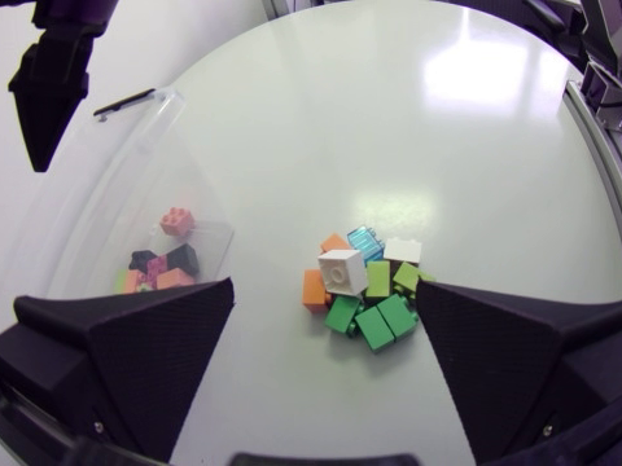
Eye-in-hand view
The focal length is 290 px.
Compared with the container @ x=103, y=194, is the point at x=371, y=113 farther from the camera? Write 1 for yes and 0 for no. 1
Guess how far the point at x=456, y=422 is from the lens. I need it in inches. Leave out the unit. 7.3
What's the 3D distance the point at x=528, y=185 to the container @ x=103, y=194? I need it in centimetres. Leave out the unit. 39.9
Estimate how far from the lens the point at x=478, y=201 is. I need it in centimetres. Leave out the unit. 27.7
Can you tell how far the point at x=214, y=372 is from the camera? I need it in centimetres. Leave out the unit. 25.9
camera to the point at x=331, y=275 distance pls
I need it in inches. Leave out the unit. 9.3
